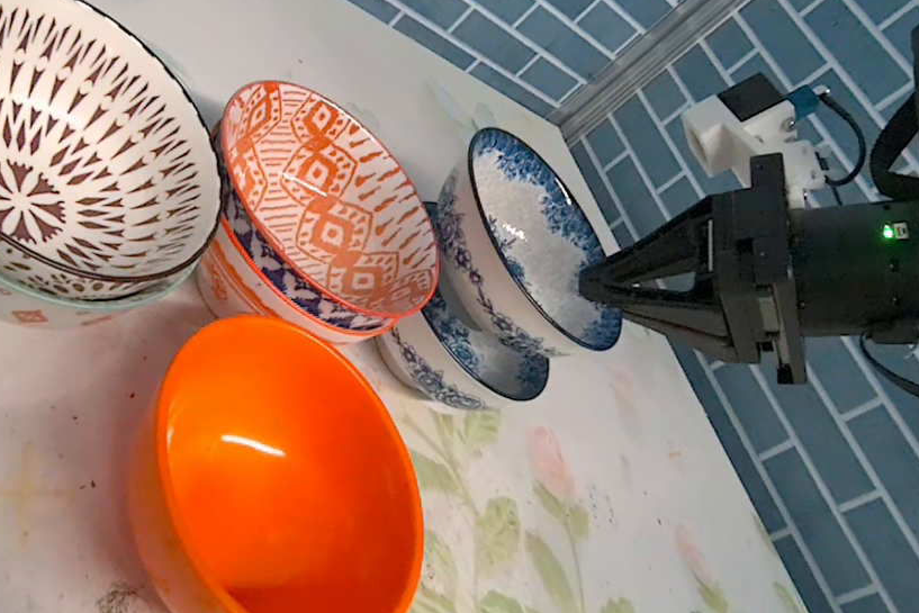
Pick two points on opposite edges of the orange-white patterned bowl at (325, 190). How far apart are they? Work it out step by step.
Physical size: about 12.4 cm
Edges: (228, 101), (427, 300)
Size in pixels = sqrt((427 - 228)^2 + (300 - 101)^2) = 281 px
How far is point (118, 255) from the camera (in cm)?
28.0
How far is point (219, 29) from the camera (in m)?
0.486
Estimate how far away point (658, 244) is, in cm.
38.8
